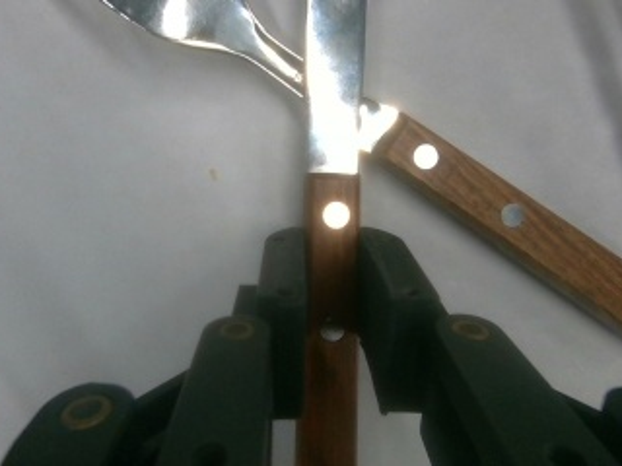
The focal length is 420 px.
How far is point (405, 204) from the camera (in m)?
0.114
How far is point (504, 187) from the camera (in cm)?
10.6
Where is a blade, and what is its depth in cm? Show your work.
Position in the image: (335, 35)
Edge pixels: (308, 85), (361, 87)
Span in the image = sqrt((361 - 308)^2 + (87 - 85)^2) = 53 px
Real span ≈ 1.1 cm
Depth = focal length * real span / span in the image = 420 * 1.1 / 53 = 8.7 cm
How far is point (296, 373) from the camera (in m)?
0.069
